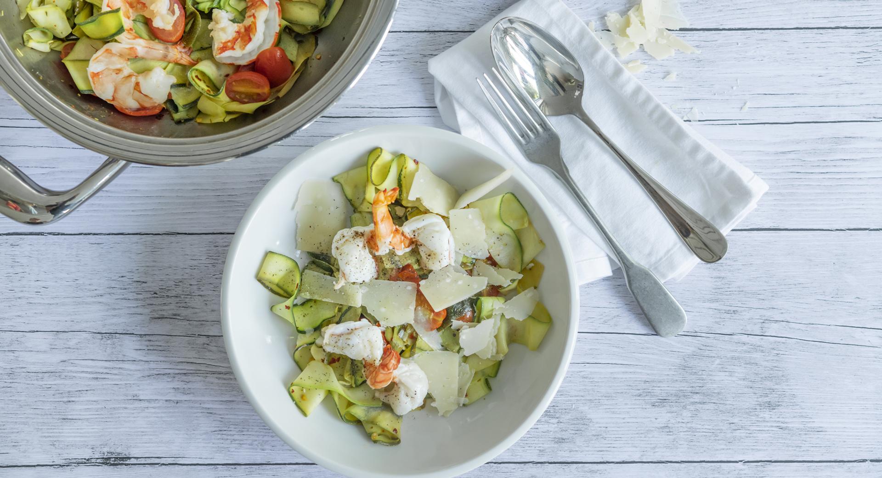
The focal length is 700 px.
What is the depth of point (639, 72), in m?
0.453
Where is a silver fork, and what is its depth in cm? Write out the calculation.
Position in the image: (550, 158)
Edges: (486, 76), (676, 332)
Size in the image = sqrt((676 - 486)^2 + (332 - 76)^2) = 319 px
True size: about 20.1 cm
Distance from the camera = focal length * true size / size in the image = 700 * 20.1 / 319 = 44.1 cm
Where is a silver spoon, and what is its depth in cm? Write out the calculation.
Position in the image: (566, 98)
Edges: (497, 22), (720, 258)
Size in the image = sqrt((720 - 497)^2 + (258 - 22)^2) = 325 px
True size: about 20.3 cm
Distance from the camera = focal length * true size / size in the image = 700 * 20.3 / 325 = 43.7 cm
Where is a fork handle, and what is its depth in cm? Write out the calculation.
Position in the image: (635, 274)
Edges: (561, 165), (679, 332)
Size in the image = sqrt((679 - 561)^2 + (332 - 165)^2) = 204 px
True size: about 13.0 cm
Distance from the camera = focal length * true size / size in the image = 700 * 13.0 / 204 = 44.6 cm
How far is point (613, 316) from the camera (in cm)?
45.8
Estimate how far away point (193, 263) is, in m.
0.449
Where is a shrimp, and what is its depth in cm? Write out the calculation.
Position in the image: (131, 82)
Edges: (90, 81), (194, 64)
Size in the image = sqrt((194 - 90)^2 + (81 - 64)^2) = 105 px
True size: about 5.8 cm
Distance from the camera = focal length * true size / size in the image = 700 * 5.8 / 105 = 38.7 cm
